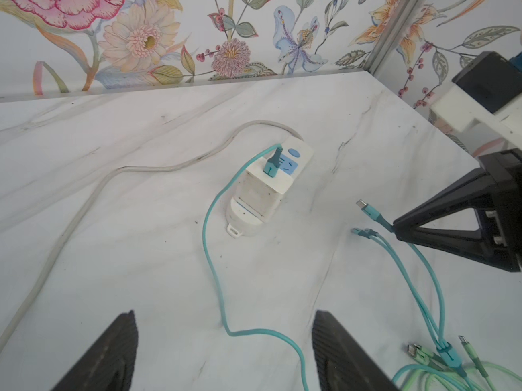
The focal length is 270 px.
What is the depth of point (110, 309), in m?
0.265
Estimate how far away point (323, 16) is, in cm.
61.5
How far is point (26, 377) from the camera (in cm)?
22.2
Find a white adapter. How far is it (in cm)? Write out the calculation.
Location: (260, 192)
Endpoints: (244, 173), (282, 198)
Apparent span = sqrt((282 - 244)^2 + (198 - 173)^2) = 45 px
True span: about 4.9 cm
Depth = focal length * true span / apparent span = 270 * 4.9 / 45 = 29.4 cm
